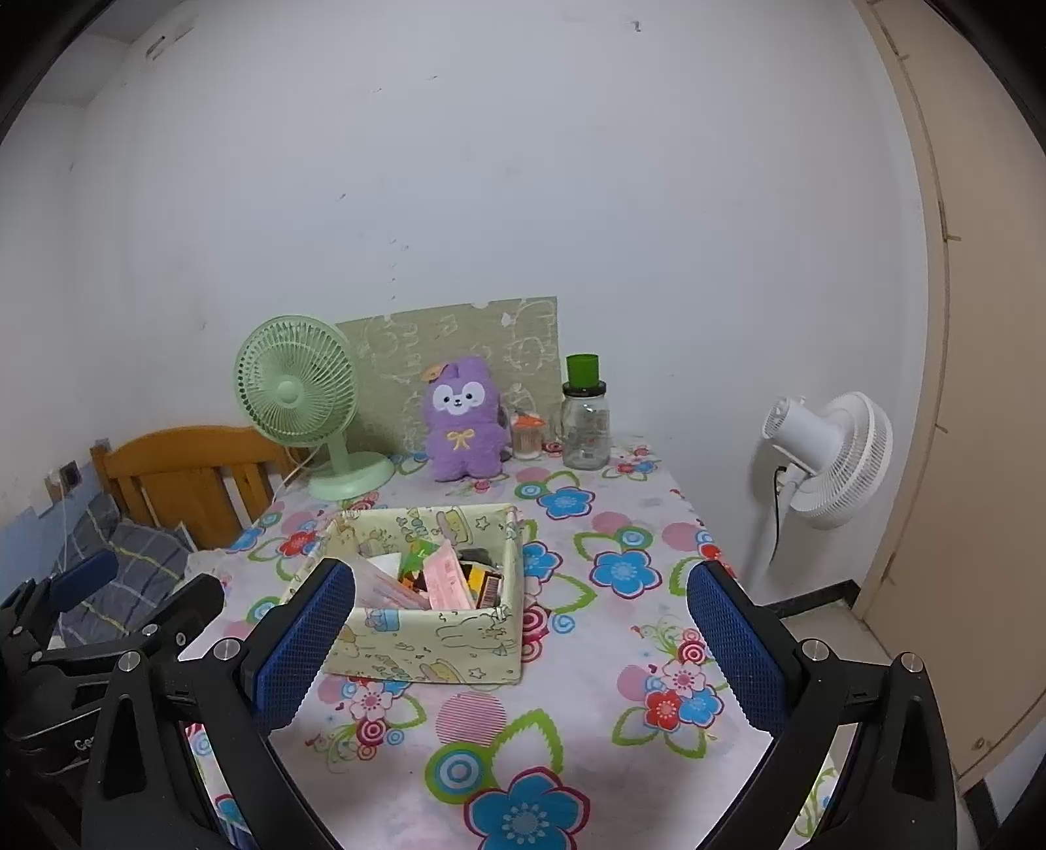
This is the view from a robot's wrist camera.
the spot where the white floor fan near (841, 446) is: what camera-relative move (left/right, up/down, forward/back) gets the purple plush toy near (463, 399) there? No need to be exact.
705 millimeters right; 80 millimeters down; 92 millimeters back
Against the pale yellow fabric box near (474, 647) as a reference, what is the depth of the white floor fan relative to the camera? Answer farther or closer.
farther
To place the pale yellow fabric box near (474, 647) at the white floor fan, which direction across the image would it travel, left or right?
right
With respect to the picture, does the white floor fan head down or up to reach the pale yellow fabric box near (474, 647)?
down
